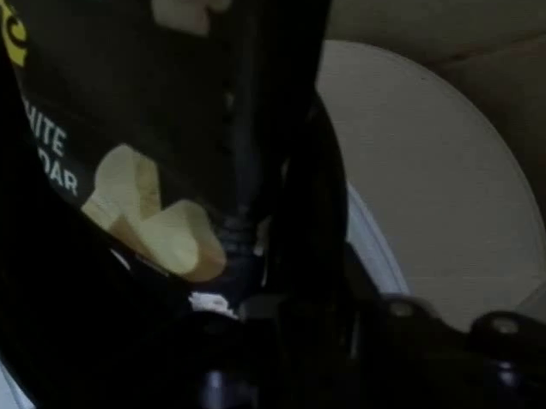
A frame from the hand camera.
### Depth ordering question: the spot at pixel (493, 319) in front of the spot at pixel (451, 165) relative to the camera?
Yes

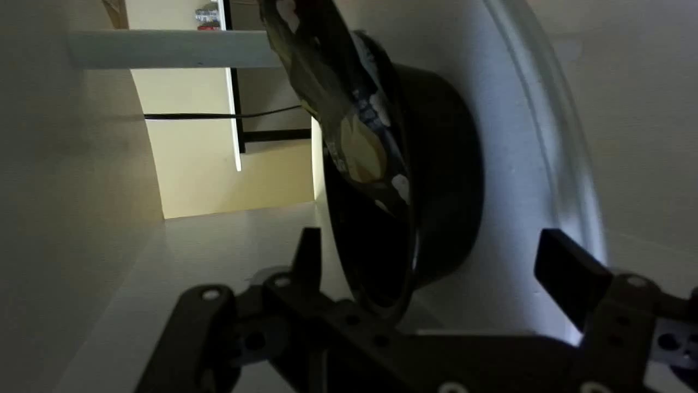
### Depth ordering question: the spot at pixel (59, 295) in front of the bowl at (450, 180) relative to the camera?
No

